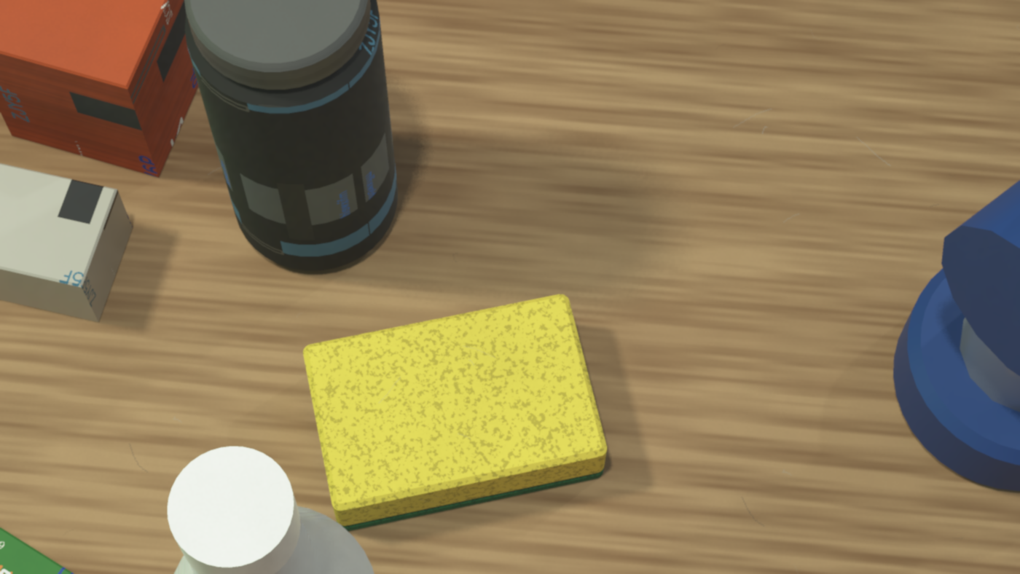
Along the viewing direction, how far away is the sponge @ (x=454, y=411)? 679 millimetres
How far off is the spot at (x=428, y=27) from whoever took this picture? 777 millimetres
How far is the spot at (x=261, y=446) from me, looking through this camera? 702 millimetres
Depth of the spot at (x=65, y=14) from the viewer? 695 millimetres
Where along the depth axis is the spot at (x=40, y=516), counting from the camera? 691 millimetres
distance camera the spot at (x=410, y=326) 692 millimetres
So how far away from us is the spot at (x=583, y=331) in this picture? 722 millimetres
